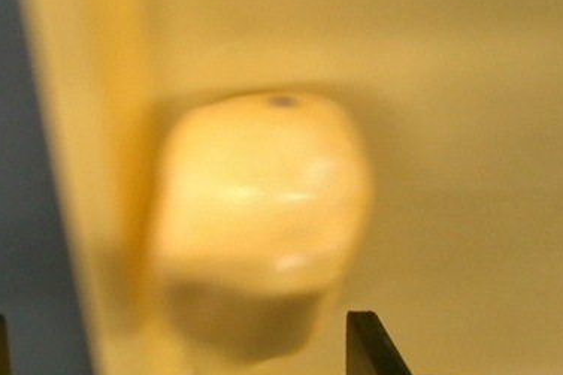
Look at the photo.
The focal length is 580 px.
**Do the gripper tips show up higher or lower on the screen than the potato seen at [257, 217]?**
Lower.

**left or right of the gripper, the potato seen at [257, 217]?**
Right.

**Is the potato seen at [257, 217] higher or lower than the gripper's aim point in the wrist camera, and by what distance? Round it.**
4 cm up.

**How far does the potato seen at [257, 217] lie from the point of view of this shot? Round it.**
~15 cm.

